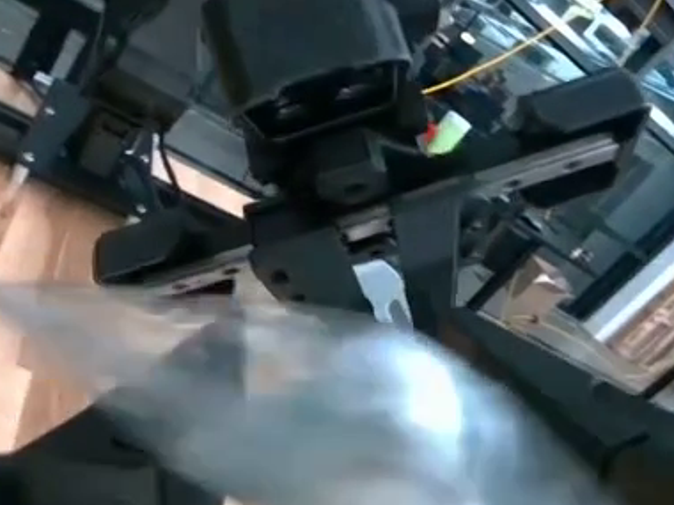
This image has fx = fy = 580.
what depth is pixel [266, 108] at
(in centimetres) Answer in JSON. Answer: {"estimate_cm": 14.8}
what depth is pixel [180, 420] at
(in centimetres) Answer in JSON. Answer: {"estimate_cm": 6.5}
what depth is pixel [671, 300] at
(in centimetres) Answer in JSON. Answer: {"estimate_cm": 445.1}
what depth is pixel [16, 211] at
(in centimetres) Answer in JSON. Answer: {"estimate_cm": 45.0}
what depth is pixel [476, 307] at
(in centimetres) Answer in JSON. Answer: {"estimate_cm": 354.1}
what depth is pixel [116, 266] at
(in centimetres) Answer in JSON. Answer: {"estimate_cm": 18.1}
